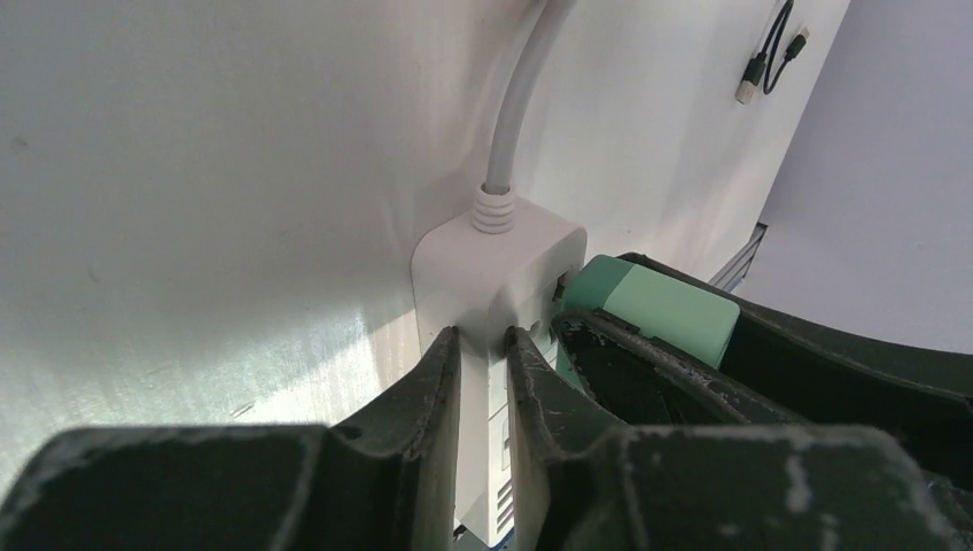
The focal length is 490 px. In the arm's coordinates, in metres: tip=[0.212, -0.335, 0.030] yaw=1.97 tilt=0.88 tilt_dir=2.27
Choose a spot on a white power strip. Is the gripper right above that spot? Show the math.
White power strip: pixel (493, 270)
Going straight down, the gripper lands at: (430, 303)
Error right in the picture: about 0.002 m
Error up in the picture: about 0.025 m
Picture right, in the arm's axes = (cos(yaw), sin(yaw)) = (cos(1.97), sin(1.97)) = (-0.389, 0.921)
Picture up, in the arm's axes = (-sin(yaw), cos(yaw)) = (-0.921, -0.389)
Move = error right * picture right + error up * picture up = 0.002 * (-0.389, 0.921) + 0.025 * (-0.921, -0.389) = (-0.024, -0.008) m
Target = tip + move = (0.212, -0.335) + (-0.024, -0.008) = (0.188, -0.343) m
Distance to move = sqrt((-0.024)^2 + (-0.008)^2) = 0.025 m
Lined up (within 0.02 m)? 0.025 >= 0.02, so no
